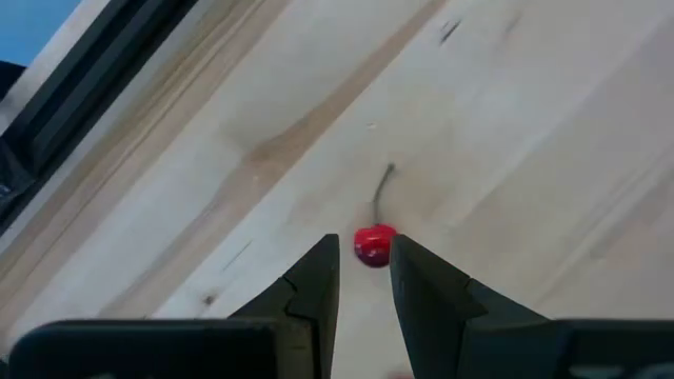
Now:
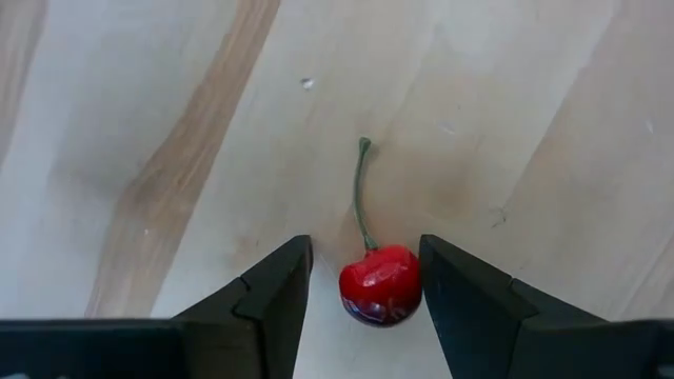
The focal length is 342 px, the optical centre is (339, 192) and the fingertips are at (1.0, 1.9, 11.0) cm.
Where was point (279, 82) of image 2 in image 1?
[356, 122]
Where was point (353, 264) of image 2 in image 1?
[364, 228]
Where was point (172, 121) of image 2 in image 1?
[291, 121]
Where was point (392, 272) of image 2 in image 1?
[380, 236]
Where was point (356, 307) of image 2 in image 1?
[361, 251]
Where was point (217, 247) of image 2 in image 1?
[290, 199]
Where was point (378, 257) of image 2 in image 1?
[378, 228]
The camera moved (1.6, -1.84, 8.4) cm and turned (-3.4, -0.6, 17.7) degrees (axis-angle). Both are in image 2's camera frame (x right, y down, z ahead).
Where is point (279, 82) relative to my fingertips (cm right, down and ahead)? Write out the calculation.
Same point in image 1: (356, 122)
Lens distortion: small
Without the rotation = (356, 122) rotated by (3.4, 0.6, -17.7) degrees = (334, 98)
Disparity in x = 334 - 279 = 55 px
Pixels from centre = 334 - 339 = -5 px
Depth = (focal length × move right - pixels from centre × move ahead) / disparity = (342 × 1.6 - (-5) × 8.4) / 55 = (547.2 - (-42)) / 55 = 589.2 / 55 = 10.7 cm
Right of the camera = (x - centre x) × depth / focal length = (279 - 339) × 10.7 / 342 = -1.9 cm
Down from the camera = (y - centre y) × depth / focal length = (82 - 192) × 10.7 / 342 = -3.4 cm
Offset = (right, down, depth) - fingertips = (-1.9, -3.4, 10.7) - (1.0, 1.9, 11.0) = (-2.9, -5.3, -0.3) cm
Between the fingers? no
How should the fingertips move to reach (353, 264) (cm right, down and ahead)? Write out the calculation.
Same point in image 1: (364, 228)
Lens distortion: small
Without the rotation = (364, 228) rotated by (3.4, 0.6, -17.7) degrees = (374, 198)
Disparity in y = 198 - 264 = -66 px
Pixels from centre = 198 - 192 = 6 px
Depth = (focal length × move down - pixels from centre × move ahead) / disparity = (342 × (-1.84) - 6 × 8.4) / (-66) = (-629.28 - 50.4) / (-66) = -679.68 / (-66) = 10.3 cm
Right of the camera = (x - centre x) × depth / focal length = (353 - 339) × 10.3 / 342 = 0.4 cm
Down from the camera = (y - centre y) × depth / focal length = (264 - 192) × 10.3 / 342 = 2.2 cm
Offset = (right, down, depth) - fingertips = (0.4, 2.2, 10.3) - (1.0, 1.9, 11.0) = (-0.6, 0.3, -0.7) cm
Between the fingers? yes
